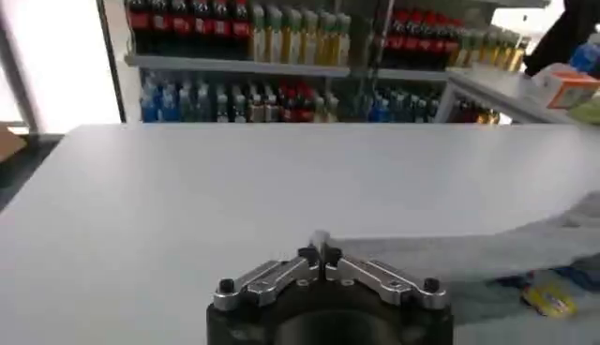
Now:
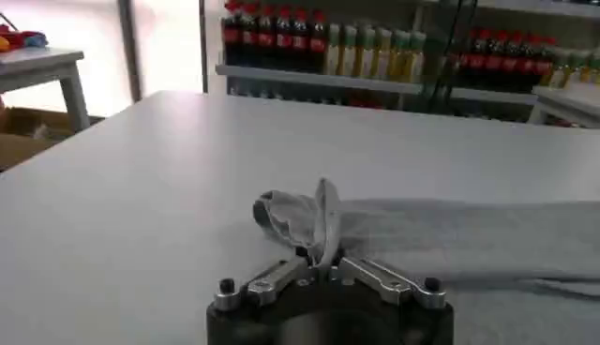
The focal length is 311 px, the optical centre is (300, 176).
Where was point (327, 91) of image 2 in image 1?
[255, 77]
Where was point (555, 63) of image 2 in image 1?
[460, 42]
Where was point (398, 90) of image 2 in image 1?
[327, 74]
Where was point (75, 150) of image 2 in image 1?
out of view
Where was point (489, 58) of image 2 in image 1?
[407, 39]
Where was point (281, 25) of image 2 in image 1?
[199, 8]
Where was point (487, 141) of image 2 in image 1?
[429, 154]
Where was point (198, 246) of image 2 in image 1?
out of view
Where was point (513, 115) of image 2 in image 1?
[427, 90]
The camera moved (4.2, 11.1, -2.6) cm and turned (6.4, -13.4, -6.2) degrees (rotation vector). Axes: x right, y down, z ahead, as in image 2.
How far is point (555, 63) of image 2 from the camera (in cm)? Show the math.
Same point in image 1: (460, 42)
Lens distortion: small
Corrected for the turn = (460, 42) rotated by (-6.4, 13.4, 6.2) degrees = (571, 87)
Disparity in y = 87 - 63 = 24 px
Pixels from centre = 87 - 176 = -89 px
Depth = (focal length * move down - pixels from centre * move ahead) / disparity = (311 * 11.1 - (-89) * (-2.6)) / 24 = (3452.1 - 231.4) / 24 = 3220.7 / 24 = 134.2 cm
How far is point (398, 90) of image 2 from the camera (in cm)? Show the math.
Same point in image 1: (327, 74)
Lens distortion: small
Corrected for the turn = (327, 74) rotated by (-6.4, 13.4, 6.2) degrees = (411, 115)
Disparity in y = 115 - 90 = 25 px
Pixels from centre = 115 - 176 = -61 px
Depth = (focal length * move down - pixels from centre * move ahead) / disparity = (311 * 11.1 - (-61) * (-2.6)) / 25 = (3452.1 - 158.6) / 25 = 3293.5 / 25 = 131.7 cm
